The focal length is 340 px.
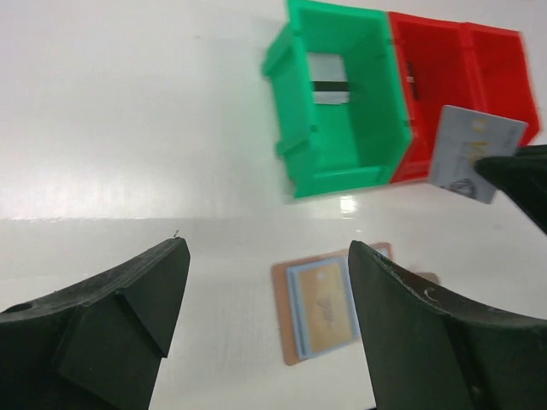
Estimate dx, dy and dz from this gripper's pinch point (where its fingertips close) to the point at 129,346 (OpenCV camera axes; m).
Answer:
(-0.037, 0.022, -0.057)

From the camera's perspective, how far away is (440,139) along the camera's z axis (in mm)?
263

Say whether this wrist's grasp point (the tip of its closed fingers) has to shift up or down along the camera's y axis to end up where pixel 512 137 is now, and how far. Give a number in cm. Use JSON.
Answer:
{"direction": "up", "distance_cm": 6.5}

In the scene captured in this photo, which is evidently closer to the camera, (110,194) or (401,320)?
(401,320)

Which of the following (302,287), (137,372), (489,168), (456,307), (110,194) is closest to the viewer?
(456,307)

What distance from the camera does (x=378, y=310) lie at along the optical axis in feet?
0.335

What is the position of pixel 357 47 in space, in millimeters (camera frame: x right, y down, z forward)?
(93, -185, 382)

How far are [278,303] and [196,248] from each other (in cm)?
10.2

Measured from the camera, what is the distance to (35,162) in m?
0.276

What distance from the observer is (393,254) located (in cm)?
41.4

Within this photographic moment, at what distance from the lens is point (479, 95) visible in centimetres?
38.9

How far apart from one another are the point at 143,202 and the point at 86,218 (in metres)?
0.048

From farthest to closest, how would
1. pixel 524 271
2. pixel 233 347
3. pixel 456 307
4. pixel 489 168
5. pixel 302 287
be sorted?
pixel 524 271 → pixel 302 287 → pixel 233 347 → pixel 489 168 → pixel 456 307

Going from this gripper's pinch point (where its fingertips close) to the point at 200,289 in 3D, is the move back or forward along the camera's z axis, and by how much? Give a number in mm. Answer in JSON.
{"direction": "forward", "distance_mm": 168}

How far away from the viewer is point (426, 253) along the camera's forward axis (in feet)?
1.431

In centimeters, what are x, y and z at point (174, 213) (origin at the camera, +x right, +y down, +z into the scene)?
(-9.7, 0.5, 31.6)

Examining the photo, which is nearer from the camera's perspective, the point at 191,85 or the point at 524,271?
the point at 191,85

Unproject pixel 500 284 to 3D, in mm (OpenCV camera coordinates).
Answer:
(329, 112, 487)

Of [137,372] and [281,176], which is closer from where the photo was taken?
[137,372]

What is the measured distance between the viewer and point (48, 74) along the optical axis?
0.287 m

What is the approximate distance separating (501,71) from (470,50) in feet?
0.365

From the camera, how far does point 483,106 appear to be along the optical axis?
390 mm

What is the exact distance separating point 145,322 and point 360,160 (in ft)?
1.133

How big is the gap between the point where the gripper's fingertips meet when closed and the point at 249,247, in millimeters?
195

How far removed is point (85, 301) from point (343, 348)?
0.344 metres

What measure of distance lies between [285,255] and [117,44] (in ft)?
0.865

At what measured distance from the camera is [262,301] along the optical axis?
340 millimetres
